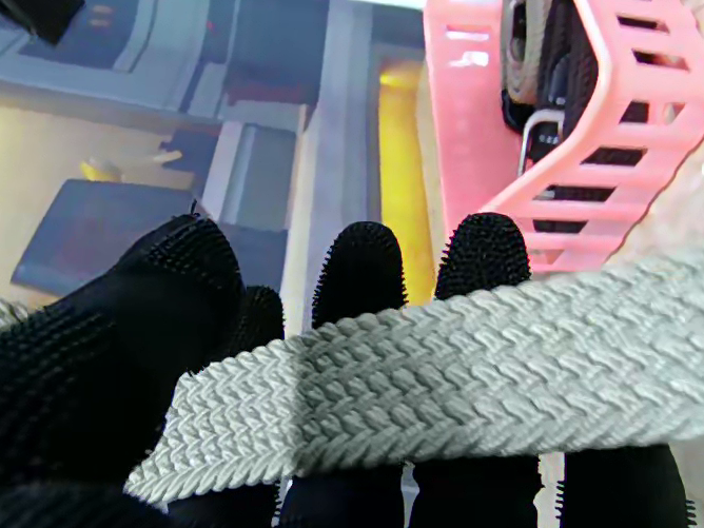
Estimate the camera's range to pixel <388, 215>. No need to be exact.
=> 71 centimetres
camera to pixel <171, 133> distance pls
No need to be exact.
=> 74 centimetres
What's the distance from my viewpoint to pixel <138, 176>? No need to be exact.
=> 67 centimetres
please estimate depth for pixel <355, 34>
No need to be exact.
=> 93 centimetres
What's the z-distance of pixel <480, 69> from the camera? No need to be exact.
=> 42 centimetres
Please tell me the depth of pixel <293, 255> as seen from the camera. No need to be exact.
=> 63 centimetres
